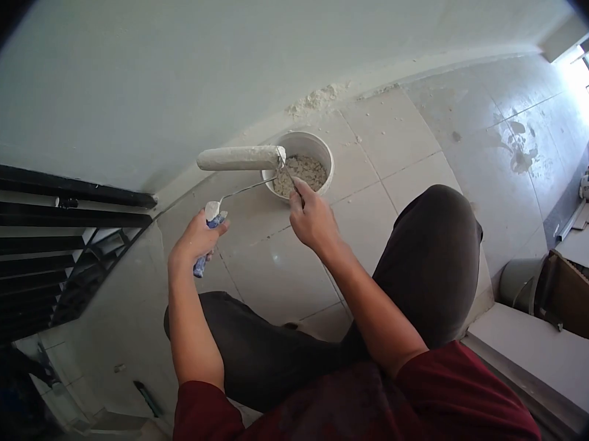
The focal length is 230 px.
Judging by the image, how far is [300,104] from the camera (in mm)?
700

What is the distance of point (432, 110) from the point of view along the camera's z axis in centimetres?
73.7

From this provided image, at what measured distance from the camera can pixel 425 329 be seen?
290mm

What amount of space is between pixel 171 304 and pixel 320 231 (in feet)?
0.915

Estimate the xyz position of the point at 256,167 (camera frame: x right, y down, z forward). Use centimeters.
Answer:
(-8.5, -12.0, 49.5)

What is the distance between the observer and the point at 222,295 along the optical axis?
45.0 centimetres

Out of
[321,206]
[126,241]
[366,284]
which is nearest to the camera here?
[366,284]

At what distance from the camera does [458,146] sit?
0.721 m

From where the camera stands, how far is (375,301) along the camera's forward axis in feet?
1.006

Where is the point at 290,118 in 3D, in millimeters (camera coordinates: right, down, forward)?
(-14, -344, 709)

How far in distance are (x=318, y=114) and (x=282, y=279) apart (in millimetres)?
581

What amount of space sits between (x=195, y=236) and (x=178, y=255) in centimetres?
5.2

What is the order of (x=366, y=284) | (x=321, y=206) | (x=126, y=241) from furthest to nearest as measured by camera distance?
(x=126, y=241), (x=321, y=206), (x=366, y=284)

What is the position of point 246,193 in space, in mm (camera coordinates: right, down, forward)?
(-155, -90, 723)

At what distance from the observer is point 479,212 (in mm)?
687

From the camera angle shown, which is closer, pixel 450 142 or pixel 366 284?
pixel 366 284

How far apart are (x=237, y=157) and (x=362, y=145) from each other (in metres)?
0.437

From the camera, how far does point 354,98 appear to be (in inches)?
28.23

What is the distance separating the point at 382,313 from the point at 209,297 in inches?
13.62

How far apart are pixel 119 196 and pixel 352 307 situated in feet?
2.364

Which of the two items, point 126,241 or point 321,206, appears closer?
point 321,206

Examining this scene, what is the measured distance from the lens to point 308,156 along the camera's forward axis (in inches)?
28.44
